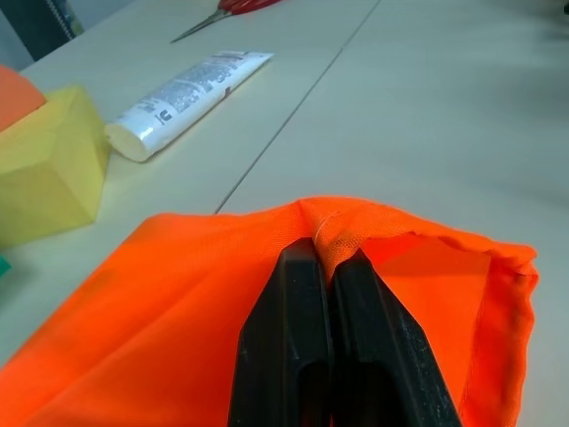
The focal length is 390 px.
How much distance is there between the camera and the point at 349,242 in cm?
8.1

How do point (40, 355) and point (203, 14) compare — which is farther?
point (203, 14)

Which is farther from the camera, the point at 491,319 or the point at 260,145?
the point at 260,145

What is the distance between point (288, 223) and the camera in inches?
5.19

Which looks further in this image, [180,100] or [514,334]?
[180,100]

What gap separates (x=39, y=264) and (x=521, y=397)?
9.92 inches

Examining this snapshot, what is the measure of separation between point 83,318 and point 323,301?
132 mm

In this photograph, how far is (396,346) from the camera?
62 millimetres

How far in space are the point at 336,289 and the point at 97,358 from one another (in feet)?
0.392

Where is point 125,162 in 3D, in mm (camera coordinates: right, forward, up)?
(-121, 295, 39)

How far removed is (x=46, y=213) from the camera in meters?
0.246

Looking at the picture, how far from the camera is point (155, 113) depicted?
0.287 metres

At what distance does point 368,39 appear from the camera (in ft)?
1.175

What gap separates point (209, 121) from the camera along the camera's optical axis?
311 millimetres

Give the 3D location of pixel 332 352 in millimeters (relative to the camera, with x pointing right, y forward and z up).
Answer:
(8, 62, -22)

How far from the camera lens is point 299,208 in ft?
0.422

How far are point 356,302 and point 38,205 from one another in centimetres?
24.4
